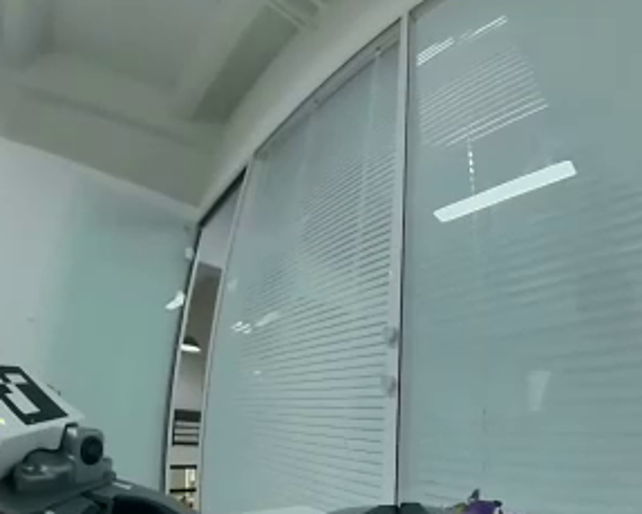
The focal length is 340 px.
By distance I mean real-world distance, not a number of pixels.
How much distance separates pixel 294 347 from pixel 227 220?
4.932ft

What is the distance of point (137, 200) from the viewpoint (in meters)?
2.429

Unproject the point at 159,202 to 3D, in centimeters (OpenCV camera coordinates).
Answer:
(-117.9, -42.4, 251.8)

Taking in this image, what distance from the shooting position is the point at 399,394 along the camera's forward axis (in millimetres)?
574

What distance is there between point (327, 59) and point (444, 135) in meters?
1.035

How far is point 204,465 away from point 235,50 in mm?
2645

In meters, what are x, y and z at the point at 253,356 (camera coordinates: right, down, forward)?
(-0.234, 0.327, 1.122)

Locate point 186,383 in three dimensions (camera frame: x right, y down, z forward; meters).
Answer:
(-0.918, 0.793, 2.136)

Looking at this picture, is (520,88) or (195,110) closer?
(520,88)

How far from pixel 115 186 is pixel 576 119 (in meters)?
2.673

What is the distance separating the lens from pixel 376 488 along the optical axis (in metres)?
0.527

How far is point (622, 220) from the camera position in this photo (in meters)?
0.365

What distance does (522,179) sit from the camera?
20.91 inches

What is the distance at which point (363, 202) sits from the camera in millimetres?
904

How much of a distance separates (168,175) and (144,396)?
164.4 centimetres

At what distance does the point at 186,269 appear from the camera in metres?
2.469

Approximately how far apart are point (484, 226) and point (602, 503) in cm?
48.1

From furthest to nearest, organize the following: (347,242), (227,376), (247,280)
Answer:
(247,280) → (227,376) → (347,242)

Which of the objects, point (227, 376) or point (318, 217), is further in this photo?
point (227, 376)

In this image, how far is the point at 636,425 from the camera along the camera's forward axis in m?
0.257

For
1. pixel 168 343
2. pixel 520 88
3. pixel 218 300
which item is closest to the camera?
pixel 520 88

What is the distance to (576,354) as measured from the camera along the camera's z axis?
0.357 m

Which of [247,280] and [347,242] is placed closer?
[347,242]
